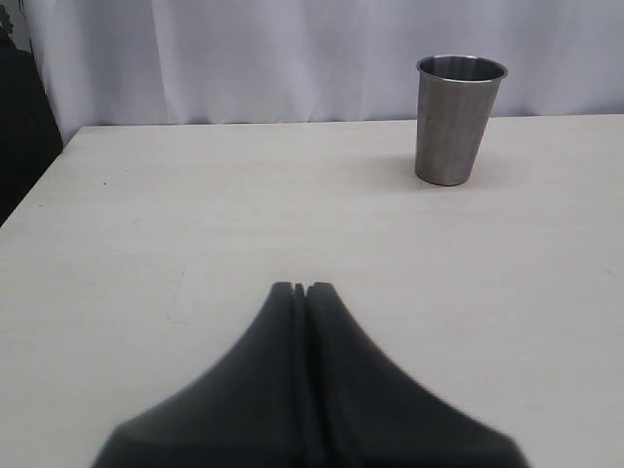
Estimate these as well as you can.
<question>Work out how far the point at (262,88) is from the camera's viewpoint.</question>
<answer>647mm.</answer>
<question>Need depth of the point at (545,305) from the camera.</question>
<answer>383mm.</answer>
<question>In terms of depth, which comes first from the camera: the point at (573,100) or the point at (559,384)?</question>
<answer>The point at (559,384).</answer>
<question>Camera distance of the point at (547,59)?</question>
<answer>665mm.</answer>
